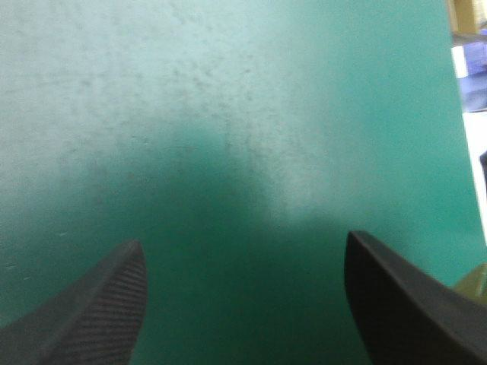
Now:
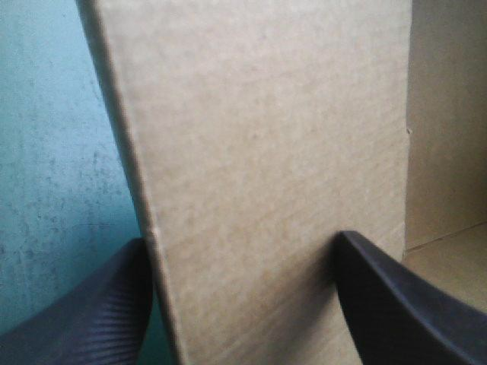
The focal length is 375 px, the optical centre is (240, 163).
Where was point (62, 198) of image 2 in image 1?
[155, 127]
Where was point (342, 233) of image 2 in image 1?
on the gripper
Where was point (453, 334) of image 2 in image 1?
on the gripper
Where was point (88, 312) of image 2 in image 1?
on the gripper
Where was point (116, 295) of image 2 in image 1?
on the gripper
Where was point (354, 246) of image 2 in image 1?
on the gripper
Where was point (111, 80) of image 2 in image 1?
out of view
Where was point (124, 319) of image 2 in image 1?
on the gripper
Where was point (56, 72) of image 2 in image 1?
out of view
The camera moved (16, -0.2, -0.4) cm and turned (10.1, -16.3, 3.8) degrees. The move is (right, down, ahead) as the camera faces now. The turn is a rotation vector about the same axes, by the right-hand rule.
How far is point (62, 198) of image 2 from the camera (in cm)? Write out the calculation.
Same point in image 1: (155, 127)
Lens distortion: small
With the camera's turn undone = (155, 127) rotated by (-10.1, 16.3, -3.8) degrees = (263, 196)
Shift in x = 263 − 62 = 201 px
Pixels from centre = 263 − 240 = 23 px
Depth = (focal length × move right − pixels from centre × move ahead) / shift = (375 × 16 − 23 × (-0.4)) / 201 = (6000 − (-9.2)) / 201 = 6009.2 / 201 = 29.9 cm
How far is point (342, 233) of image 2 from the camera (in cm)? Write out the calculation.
Same point in image 1: it moves with the camera, so can't triangulate
Depth by eye ≈ 11.3 cm
